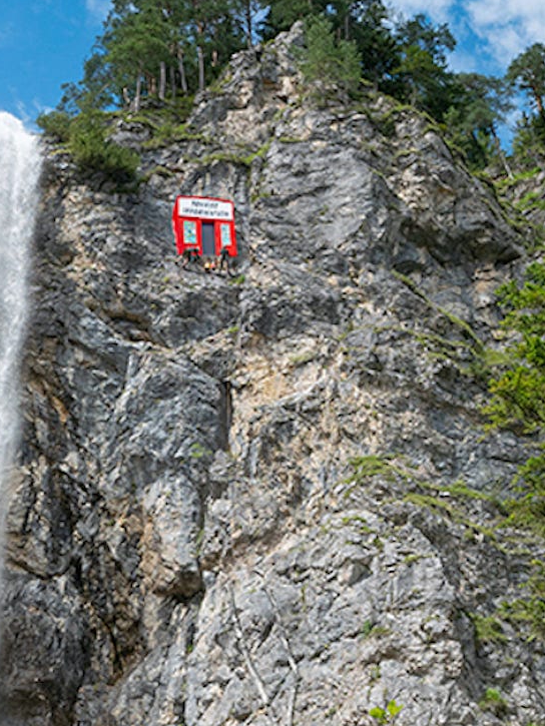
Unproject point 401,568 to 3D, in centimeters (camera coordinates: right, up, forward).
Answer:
(253, -405, 1755)

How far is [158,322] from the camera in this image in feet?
84.1

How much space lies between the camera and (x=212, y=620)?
64.2 ft

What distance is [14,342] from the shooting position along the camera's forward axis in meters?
26.2

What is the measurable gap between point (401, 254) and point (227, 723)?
552 inches

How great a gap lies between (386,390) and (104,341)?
8.22 m

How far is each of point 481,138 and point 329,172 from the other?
17.8 m

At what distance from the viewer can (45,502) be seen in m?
23.7

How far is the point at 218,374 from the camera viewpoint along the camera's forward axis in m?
24.3

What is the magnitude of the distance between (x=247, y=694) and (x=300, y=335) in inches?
372

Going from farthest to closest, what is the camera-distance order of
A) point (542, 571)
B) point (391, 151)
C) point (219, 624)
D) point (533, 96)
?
point (533, 96) > point (391, 151) > point (219, 624) > point (542, 571)

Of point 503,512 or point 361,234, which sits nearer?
point 503,512

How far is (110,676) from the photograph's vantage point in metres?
21.3

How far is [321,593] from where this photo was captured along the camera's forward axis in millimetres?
17974

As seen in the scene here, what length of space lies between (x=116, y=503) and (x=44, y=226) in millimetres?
9640

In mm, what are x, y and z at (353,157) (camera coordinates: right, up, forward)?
(2453, 6042, 27866)

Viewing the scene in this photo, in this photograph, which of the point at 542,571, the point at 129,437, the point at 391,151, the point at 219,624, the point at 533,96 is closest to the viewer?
the point at 542,571

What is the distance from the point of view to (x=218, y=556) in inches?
808

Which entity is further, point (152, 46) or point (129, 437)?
point (152, 46)

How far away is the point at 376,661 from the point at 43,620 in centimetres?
934

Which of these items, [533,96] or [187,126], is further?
[533,96]

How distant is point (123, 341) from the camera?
25.5m

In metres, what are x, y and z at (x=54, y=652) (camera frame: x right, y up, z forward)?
(-5.14, -6.87, 21.61)
